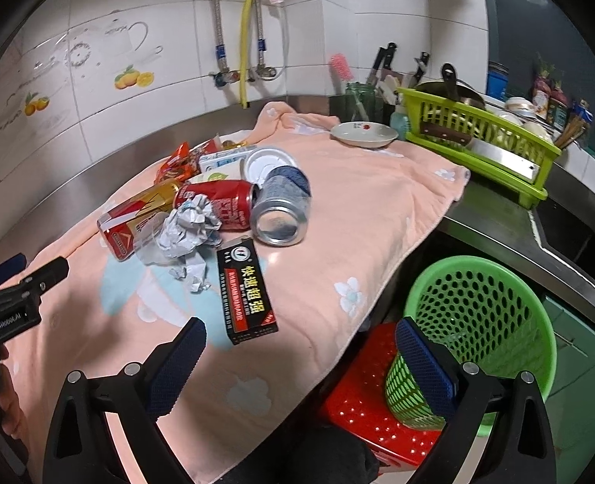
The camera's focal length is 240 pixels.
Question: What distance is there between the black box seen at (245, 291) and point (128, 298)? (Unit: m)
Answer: 0.162 m

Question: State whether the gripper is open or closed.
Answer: Open

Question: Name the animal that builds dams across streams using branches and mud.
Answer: The beaver

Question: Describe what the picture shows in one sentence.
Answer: A gripper faces a kitchen counter covered with a pink cloth holding cans, crumpled paper and packaging, with a green basket on a red stool and a green dish rack nearby.

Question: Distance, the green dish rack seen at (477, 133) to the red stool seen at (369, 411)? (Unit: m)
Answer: 0.628 m

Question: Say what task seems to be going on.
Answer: Clearing rubbish off a counter

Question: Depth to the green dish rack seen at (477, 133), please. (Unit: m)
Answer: 0.376 m

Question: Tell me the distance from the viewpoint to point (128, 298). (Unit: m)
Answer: 0.229 m

